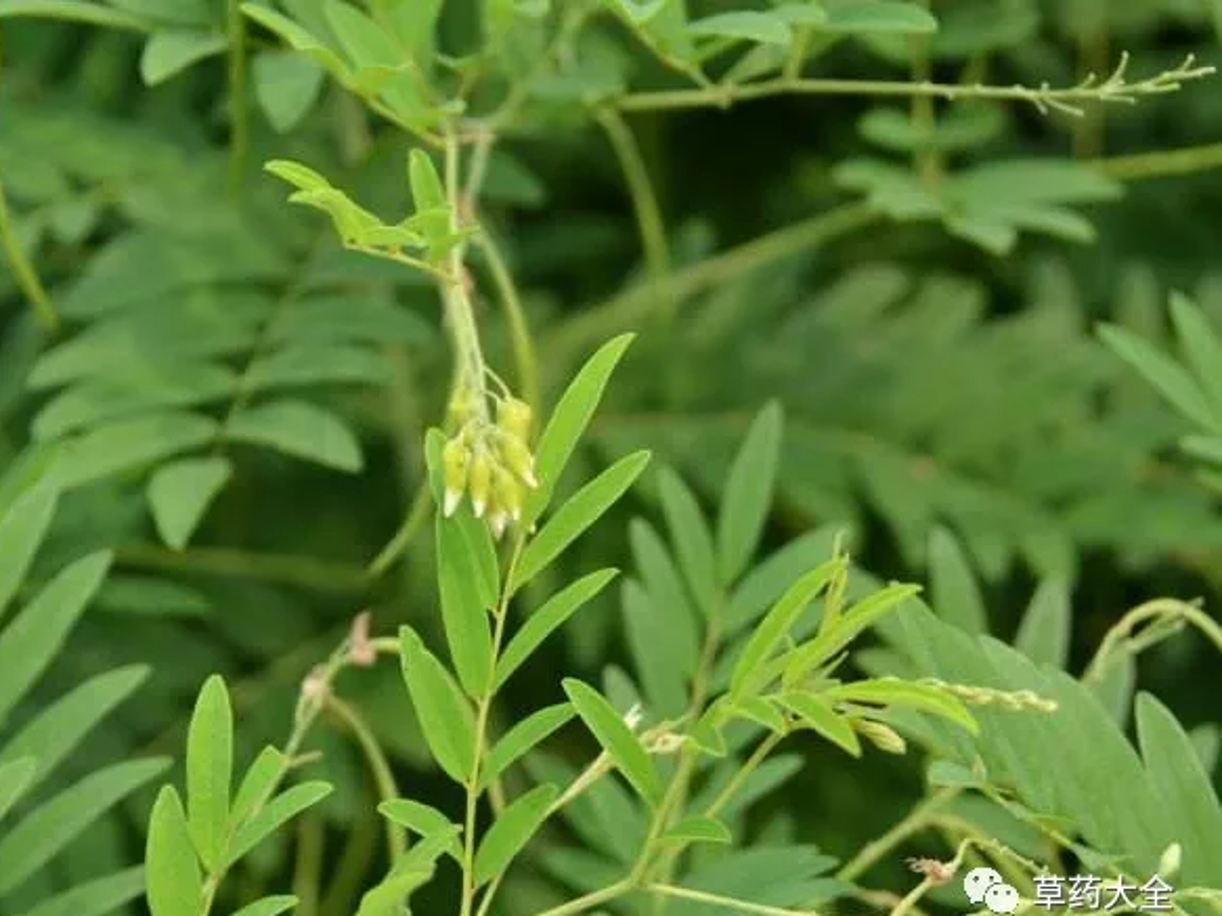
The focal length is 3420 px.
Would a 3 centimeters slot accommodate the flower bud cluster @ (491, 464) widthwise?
yes
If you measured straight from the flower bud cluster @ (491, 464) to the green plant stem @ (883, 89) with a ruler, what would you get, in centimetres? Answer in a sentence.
The actual distance between the flower bud cluster @ (491, 464) and the green plant stem @ (883, 89) is close to 13.5 centimeters.
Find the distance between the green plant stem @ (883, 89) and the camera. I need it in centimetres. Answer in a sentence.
In this image, the depth of the green plant stem @ (883, 89) is roughly 62.9 centimeters.
